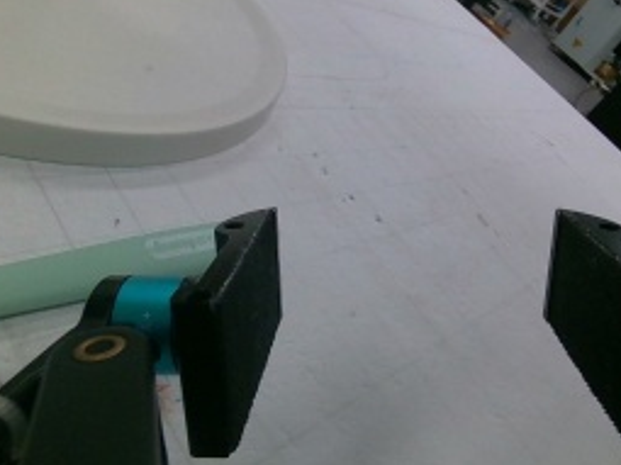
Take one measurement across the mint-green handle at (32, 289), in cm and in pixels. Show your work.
Physical size ≈ 1.0 cm
Opposite edges: (26, 262), (36, 307)
Size in the image = √((36 − 26)² + (307 − 262)²) = 46 px
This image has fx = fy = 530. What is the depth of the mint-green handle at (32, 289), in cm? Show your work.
Depth = focal length × physical size / size in the image = 530 × 1.0 / 46 = 11.5 cm
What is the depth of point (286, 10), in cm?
32.3
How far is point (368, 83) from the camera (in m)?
0.31
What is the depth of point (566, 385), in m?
0.21
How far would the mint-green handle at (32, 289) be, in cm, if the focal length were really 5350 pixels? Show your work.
Depth = focal length × physical size / size in the image = 5350 × 1.0 / 46 = 116.3 cm
